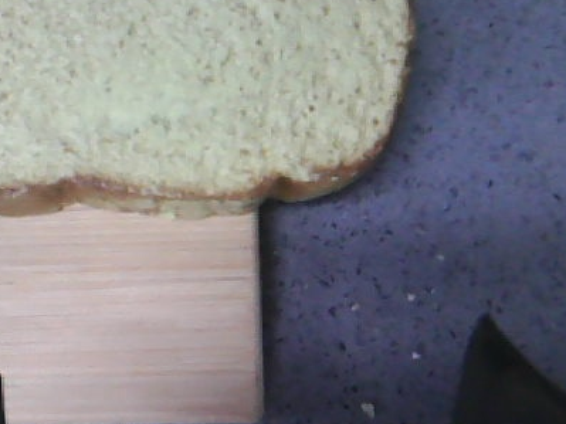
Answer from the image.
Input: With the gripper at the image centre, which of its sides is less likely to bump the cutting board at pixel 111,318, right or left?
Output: Right.
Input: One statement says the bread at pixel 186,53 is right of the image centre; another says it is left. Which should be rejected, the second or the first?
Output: The first.
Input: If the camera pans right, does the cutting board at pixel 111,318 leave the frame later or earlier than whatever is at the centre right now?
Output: Earlier.
